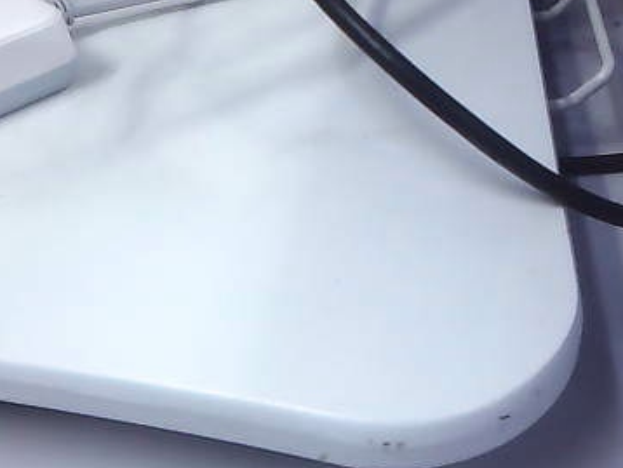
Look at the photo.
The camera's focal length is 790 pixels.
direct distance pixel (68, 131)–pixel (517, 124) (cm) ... 15.3
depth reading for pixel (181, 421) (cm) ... 18.7
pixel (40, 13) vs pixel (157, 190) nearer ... pixel (157, 190)
